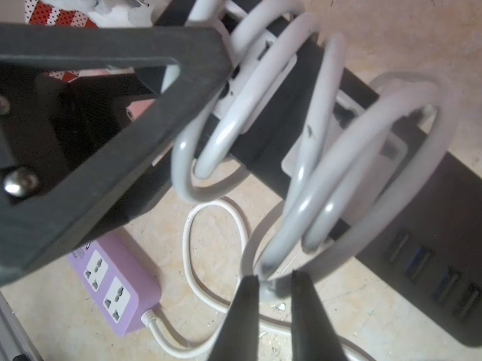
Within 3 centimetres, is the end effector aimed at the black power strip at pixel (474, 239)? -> No
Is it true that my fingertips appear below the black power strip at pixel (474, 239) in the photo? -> Yes
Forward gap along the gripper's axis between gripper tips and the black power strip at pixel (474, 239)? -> Approx. 1.1 centimetres
